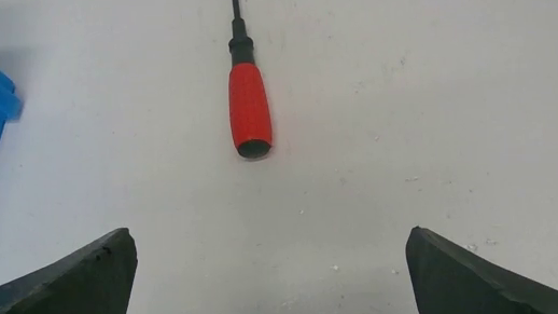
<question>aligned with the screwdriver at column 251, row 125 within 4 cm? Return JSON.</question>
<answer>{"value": false}</answer>
